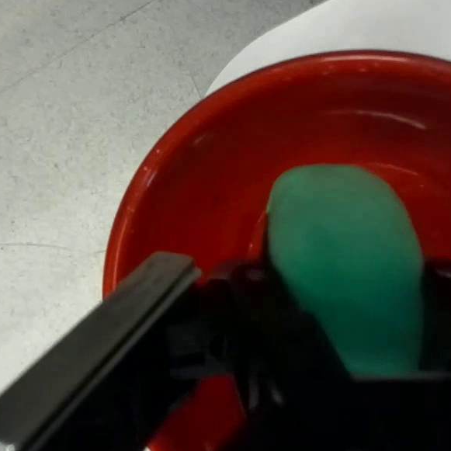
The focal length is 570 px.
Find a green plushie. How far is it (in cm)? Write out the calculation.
Position in the image: (345, 251)
Edges: (277, 270), (421, 270)
Apparent span = 421 - 277 = 144 px
True span ≈ 3.4 cm
Distance = focal length × true span / apparent span = 570 × 3.4 / 144 = 13.5 cm
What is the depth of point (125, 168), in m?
0.778
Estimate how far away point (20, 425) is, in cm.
7.7
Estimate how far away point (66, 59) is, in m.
0.788
